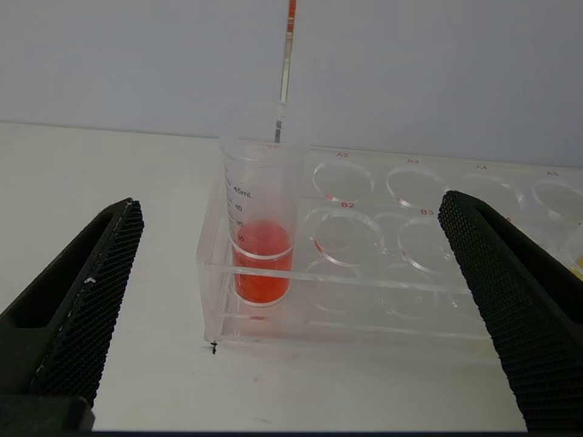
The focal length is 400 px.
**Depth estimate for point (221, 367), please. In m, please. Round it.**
0.20 meters

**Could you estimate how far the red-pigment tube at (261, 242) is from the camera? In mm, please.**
163 millimeters

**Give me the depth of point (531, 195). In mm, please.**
206 millimeters

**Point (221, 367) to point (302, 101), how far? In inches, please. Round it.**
8 inches

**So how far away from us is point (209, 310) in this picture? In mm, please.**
195 millimeters

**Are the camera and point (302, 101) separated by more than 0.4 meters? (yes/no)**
no

